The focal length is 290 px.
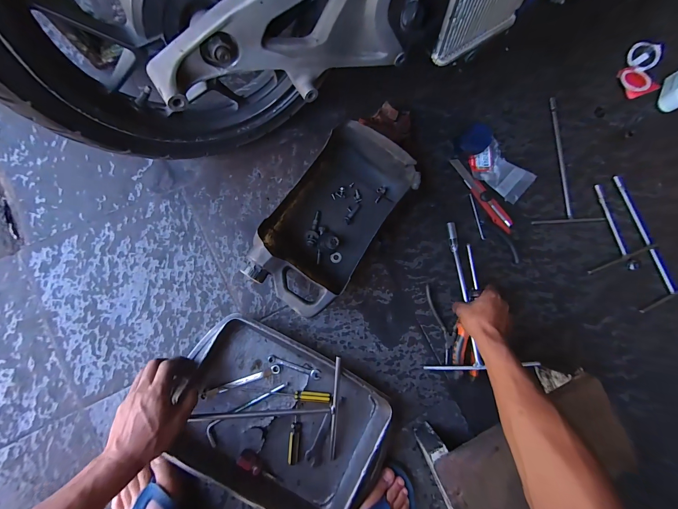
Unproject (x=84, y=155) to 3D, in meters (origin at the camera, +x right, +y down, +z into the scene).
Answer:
(-0.482, -0.187, 0.541)

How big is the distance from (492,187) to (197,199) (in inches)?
24.08

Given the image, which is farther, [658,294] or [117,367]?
[658,294]

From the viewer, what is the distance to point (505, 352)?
0.419 meters

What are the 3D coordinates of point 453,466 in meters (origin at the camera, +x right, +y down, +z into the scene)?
(0.176, 0.326, 0.441)

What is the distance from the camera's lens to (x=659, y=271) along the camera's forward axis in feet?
2.049

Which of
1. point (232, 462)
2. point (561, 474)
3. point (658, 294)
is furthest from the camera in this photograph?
point (658, 294)

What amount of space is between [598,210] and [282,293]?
70.8 cm

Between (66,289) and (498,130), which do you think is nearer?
(66,289)

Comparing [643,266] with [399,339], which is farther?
[643,266]

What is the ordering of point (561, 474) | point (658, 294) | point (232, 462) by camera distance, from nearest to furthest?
1. point (561, 474)
2. point (232, 462)
3. point (658, 294)

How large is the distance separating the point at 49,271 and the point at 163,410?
0.353m

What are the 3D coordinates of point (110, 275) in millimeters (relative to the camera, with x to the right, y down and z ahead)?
(-415, 39, 518)

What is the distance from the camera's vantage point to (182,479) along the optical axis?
1.497 ft

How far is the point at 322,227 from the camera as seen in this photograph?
0.565 m

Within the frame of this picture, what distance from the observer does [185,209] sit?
1.809ft

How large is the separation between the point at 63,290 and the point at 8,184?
22.8cm

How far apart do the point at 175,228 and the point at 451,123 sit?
608 millimetres

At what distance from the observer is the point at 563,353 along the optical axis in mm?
559

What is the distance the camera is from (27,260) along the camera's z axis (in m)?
0.506

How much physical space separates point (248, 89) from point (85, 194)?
1.188 ft

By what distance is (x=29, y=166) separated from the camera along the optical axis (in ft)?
1.735

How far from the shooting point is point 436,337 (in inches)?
22.33
